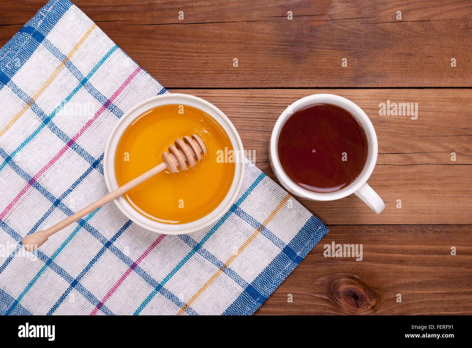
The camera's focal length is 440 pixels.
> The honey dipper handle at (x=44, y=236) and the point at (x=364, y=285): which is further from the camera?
the point at (x=364, y=285)
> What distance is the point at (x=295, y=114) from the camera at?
~0.337 meters
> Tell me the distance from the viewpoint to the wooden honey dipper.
~0.330 meters
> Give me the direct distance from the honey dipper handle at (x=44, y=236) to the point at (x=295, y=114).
~0.209 meters
